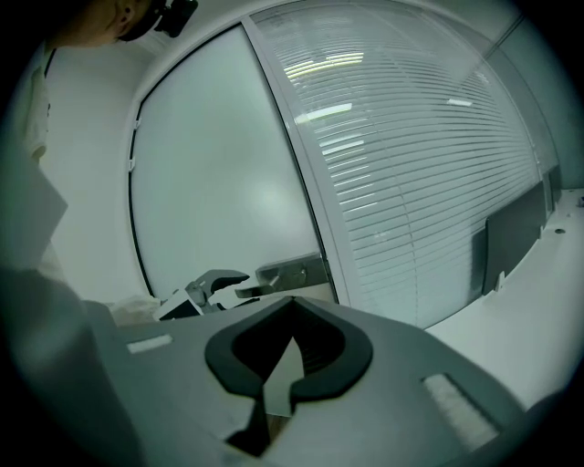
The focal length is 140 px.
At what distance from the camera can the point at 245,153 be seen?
321 millimetres

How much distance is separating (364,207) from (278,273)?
239 millimetres

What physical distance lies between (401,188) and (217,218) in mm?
466

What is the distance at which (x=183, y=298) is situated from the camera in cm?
14.2

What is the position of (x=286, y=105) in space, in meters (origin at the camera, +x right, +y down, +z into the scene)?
(-0.015, -0.309, 0.268)

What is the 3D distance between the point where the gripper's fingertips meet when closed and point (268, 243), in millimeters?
232

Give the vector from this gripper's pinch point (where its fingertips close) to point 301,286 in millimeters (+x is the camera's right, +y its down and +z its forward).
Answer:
(26, 75, 198)

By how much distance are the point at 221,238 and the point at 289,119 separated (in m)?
0.353

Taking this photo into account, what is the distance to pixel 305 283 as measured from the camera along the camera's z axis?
0.984ft

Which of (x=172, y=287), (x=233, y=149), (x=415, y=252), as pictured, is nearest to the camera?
(x=415, y=252)

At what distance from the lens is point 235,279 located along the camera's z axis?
0.252 m

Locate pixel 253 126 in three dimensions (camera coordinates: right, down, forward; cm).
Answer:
(-10.7, -28.2, 31.0)

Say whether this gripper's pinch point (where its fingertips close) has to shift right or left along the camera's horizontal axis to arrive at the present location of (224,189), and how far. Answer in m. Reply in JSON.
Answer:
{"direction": "left", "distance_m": 0.178}

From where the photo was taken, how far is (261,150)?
0.312 meters

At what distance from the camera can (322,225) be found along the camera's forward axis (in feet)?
0.903

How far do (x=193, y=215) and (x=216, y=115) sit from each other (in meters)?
0.332

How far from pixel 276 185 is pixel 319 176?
10.3 centimetres

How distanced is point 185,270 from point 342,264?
505 millimetres

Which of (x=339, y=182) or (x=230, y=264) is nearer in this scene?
(x=339, y=182)

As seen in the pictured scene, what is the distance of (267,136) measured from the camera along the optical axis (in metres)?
0.305

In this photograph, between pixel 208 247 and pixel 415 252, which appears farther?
pixel 208 247

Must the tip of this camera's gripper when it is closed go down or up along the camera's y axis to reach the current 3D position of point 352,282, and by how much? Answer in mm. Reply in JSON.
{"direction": "down", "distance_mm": 55}

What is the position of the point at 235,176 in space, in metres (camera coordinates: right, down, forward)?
(-0.150, -0.144, 0.333)

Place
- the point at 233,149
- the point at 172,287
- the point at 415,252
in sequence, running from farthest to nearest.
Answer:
the point at 172,287
the point at 233,149
the point at 415,252

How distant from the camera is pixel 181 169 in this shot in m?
0.373

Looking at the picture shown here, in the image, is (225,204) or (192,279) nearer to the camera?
(225,204)

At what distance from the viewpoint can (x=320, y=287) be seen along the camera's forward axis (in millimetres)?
318
